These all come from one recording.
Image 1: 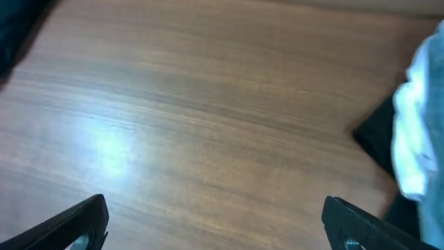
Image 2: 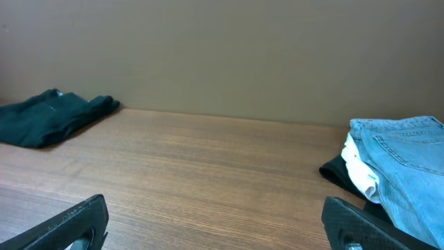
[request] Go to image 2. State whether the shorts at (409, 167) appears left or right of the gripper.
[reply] right
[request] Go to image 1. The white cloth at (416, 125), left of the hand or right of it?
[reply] right
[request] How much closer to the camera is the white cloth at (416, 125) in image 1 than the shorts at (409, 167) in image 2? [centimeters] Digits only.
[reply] 8.9
